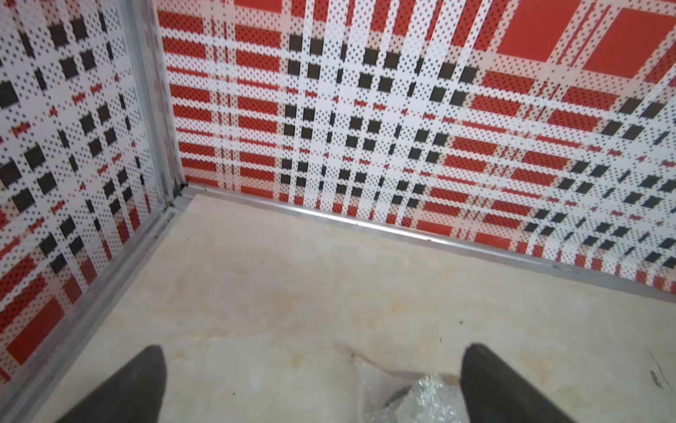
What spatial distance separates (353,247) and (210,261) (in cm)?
23.7

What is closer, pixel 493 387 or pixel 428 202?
pixel 493 387

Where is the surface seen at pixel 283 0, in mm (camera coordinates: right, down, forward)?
(-73, -265, 387)

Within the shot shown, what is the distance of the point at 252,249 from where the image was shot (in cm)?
49.5

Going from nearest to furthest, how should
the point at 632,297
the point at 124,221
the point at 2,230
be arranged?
the point at 2,230
the point at 124,221
the point at 632,297

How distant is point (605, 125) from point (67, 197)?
746 mm

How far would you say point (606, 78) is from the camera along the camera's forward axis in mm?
432

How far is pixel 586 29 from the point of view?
39.2 centimetres

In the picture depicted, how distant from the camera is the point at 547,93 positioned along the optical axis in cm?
45.0

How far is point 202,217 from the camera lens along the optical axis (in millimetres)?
524

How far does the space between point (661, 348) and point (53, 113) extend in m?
0.865

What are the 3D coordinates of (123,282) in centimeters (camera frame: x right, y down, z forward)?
(-30.8, 9.5, 41.8)

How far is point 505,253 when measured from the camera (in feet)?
2.038

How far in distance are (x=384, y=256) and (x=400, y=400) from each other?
0.222 metres

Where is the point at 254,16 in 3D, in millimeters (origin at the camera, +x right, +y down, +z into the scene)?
(-118, -256, 401)

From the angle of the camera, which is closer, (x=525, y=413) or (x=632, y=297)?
(x=525, y=413)

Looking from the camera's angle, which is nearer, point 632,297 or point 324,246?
point 324,246

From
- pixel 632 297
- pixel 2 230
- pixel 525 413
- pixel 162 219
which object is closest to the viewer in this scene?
pixel 525 413

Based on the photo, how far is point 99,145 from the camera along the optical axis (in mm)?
382

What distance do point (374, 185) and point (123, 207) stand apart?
0.430 metres

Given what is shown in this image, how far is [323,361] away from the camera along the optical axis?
0.393 metres

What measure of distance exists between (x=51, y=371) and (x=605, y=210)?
0.843 metres

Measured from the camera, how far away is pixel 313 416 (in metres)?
0.349
